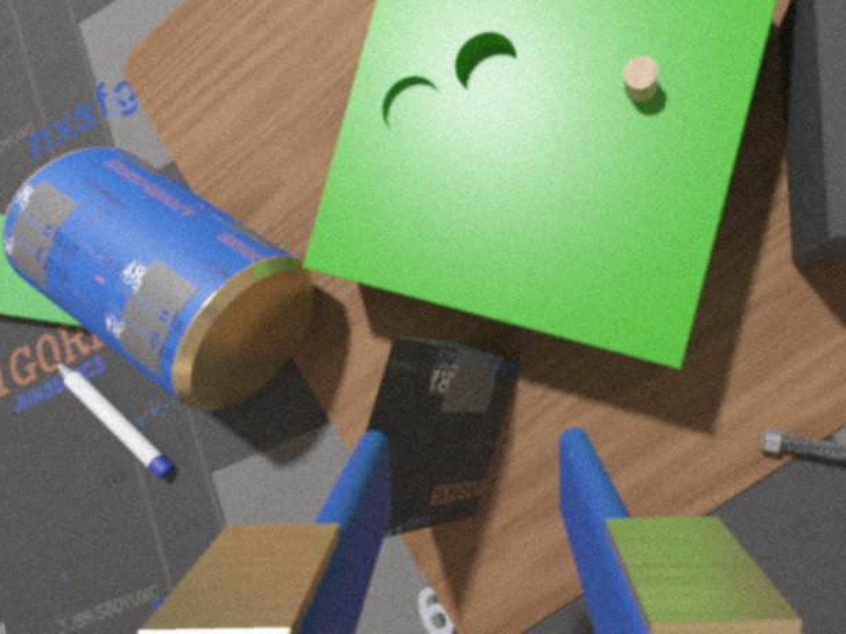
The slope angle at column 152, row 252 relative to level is 24°.
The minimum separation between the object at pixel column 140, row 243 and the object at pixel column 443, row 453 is 6.9 cm.
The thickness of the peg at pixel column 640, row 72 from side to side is 1.1 cm.
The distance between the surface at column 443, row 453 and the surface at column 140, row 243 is 14.0 cm.
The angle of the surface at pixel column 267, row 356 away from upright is 0°.
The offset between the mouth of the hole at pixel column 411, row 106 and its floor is 0.4 cm.
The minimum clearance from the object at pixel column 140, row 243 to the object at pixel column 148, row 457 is 5.0 cm.
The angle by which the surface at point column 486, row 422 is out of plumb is 17°.
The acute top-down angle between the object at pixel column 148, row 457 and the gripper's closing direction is 38°.
